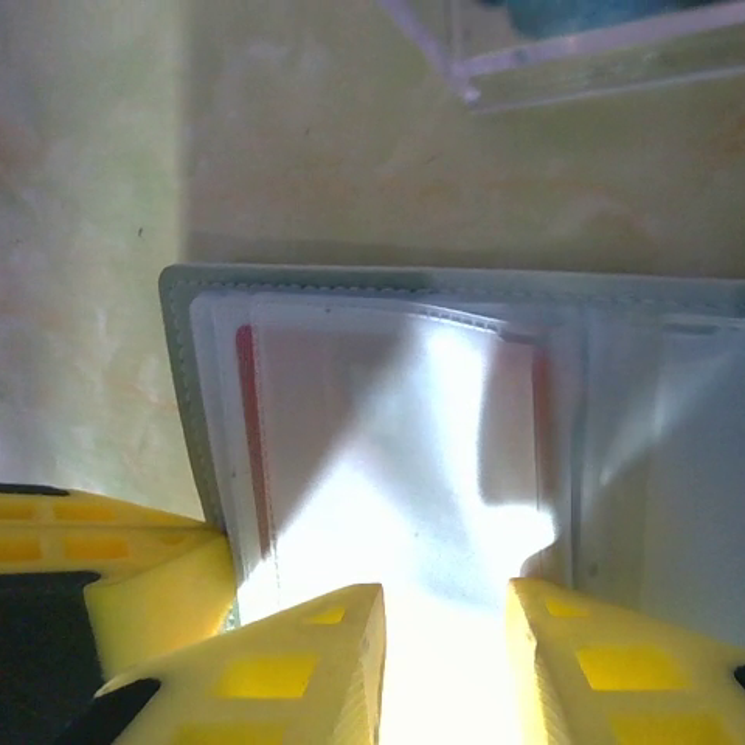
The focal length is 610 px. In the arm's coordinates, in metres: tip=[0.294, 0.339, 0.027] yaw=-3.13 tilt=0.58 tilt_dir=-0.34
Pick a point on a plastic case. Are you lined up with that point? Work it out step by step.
Plastic case: at (505, 53)
Where the gripper would land: (469, 587)
Error right in the image ≈ 0.005 m
Error up in the image ≈ 0.080 m
Image right, in the arm's axes = (cos(yaw), sin(yaw)) = (cos(-3.13), sin(-3.13)) = (-1.000, -0.012)
Image up, in the arm's axes = (-sin(yaw), cos(yaw)) = (0.012, -1.000)
Move = error right × image right + error up × image up = 0.005 × (-1.000, -0.012) + 0.080 × (0.012, -1.000) = (-0.004, -0.080) m
New position = tip + move = (0.294, 0.339) + (-0.004, -0.080) = (0.290, 0.259) m
Length of the move = √((-0.004)² + (-0.080)²) = 0.080 m
Lined up (within 0.02 m)? 0.080 ≥ 0.02, so no
